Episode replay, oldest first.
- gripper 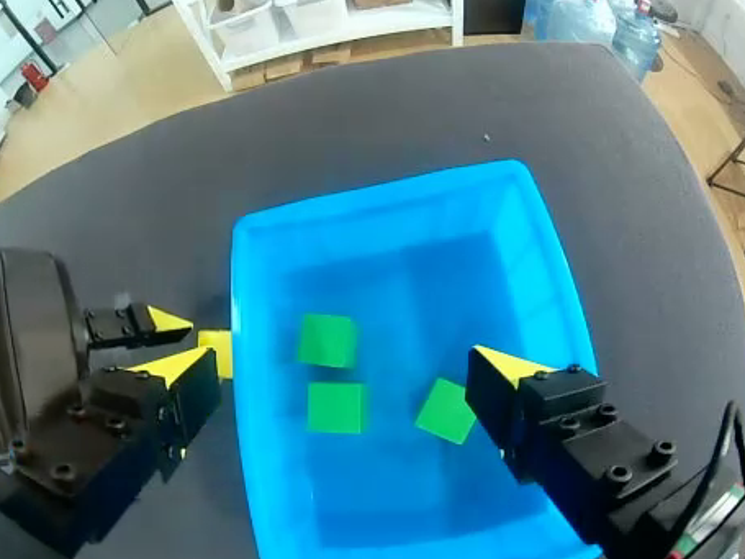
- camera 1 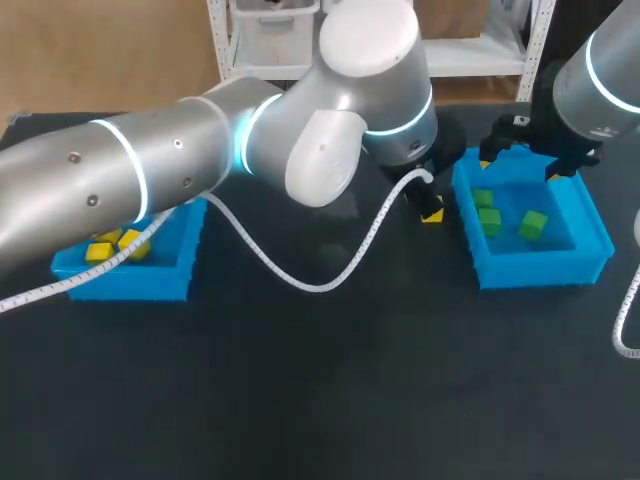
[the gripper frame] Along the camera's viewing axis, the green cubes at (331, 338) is 190 mm out.
